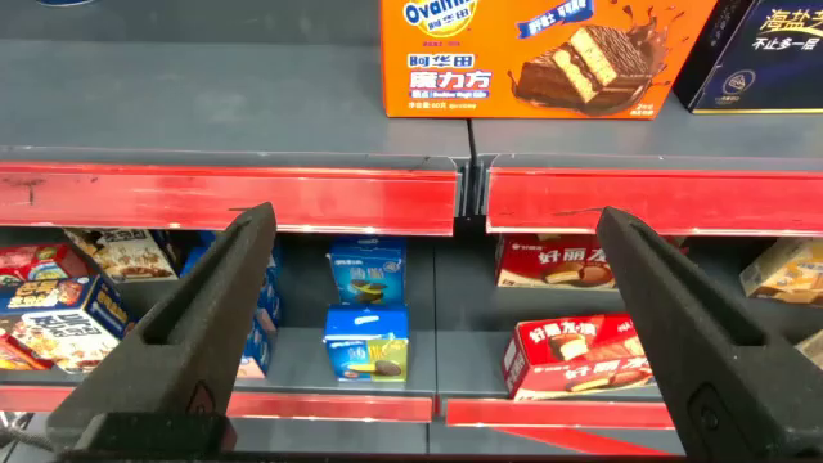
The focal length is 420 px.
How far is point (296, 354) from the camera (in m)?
0.613
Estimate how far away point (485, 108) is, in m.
0.279
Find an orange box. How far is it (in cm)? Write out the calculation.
Location: (490, 58)
Edge pixels: (382, 59), (684, 59)
Size in the image = 684 − 382 = 302 px
True size ≈ 18.2 cm
Depth = focal length × true size / size in the image = 420 × 18.2 / 302 = 25.3 cm
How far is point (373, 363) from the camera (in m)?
0.544
